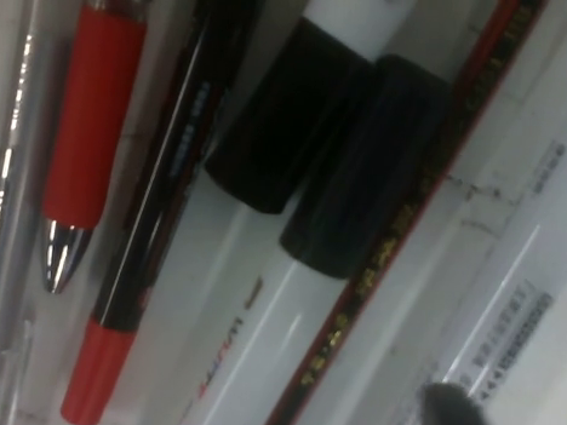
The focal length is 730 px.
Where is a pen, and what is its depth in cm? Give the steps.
Pixel: (112, 24)
Edge pixels: (57, 137), (115, 149)
Span in pixels = sqrt((115 - 57)^2 + (149 - 137)^2) = 59 px
Physical span ≈ 1.1 cm
Distance from the camera = focal length * physical span / span in pixels = 730 * 1.1 / 59 = 13.6 cm
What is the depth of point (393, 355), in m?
0.16
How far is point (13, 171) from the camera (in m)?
0.15
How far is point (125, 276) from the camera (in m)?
0.15
